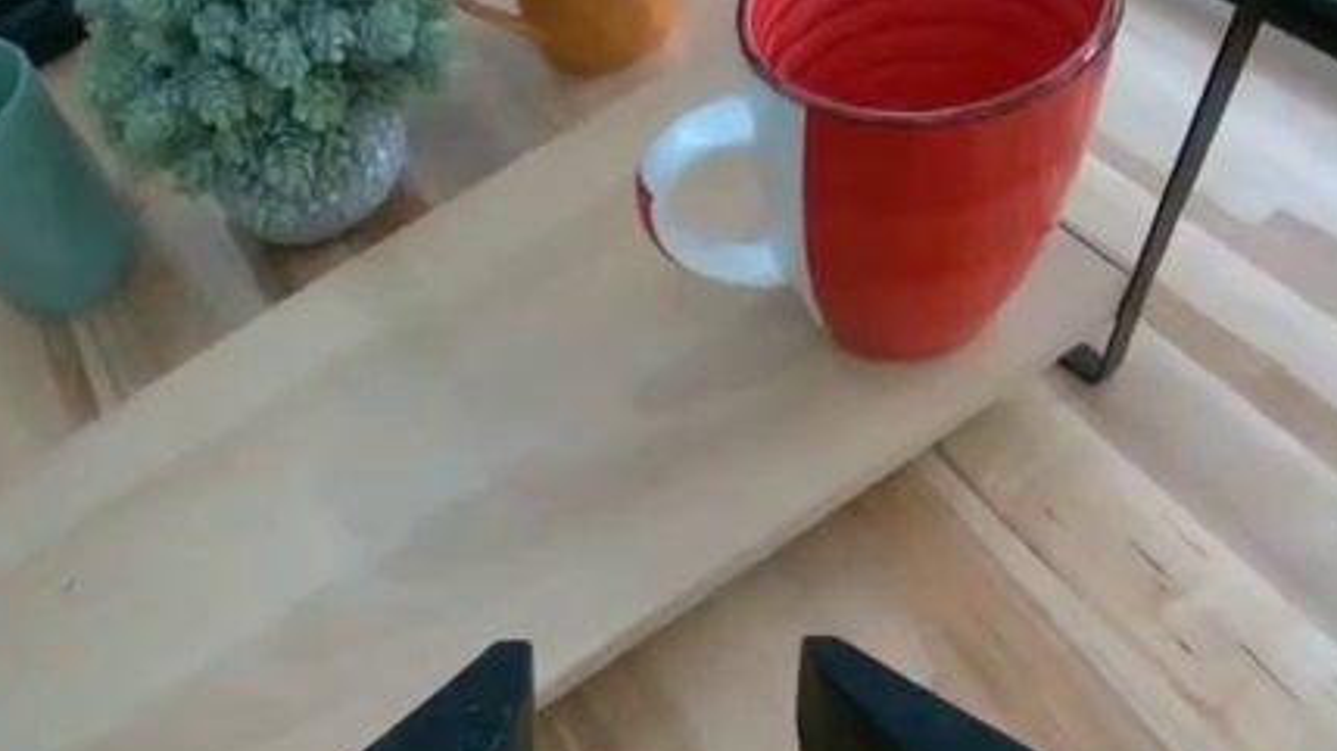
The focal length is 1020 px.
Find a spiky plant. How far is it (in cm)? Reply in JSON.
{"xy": [257, 42], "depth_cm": 36.2}
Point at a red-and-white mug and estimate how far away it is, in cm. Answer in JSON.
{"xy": [927, 54], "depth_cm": 28.0}
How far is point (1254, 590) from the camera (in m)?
0.301
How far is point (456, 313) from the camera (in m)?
0.367
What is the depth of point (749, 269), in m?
0.300
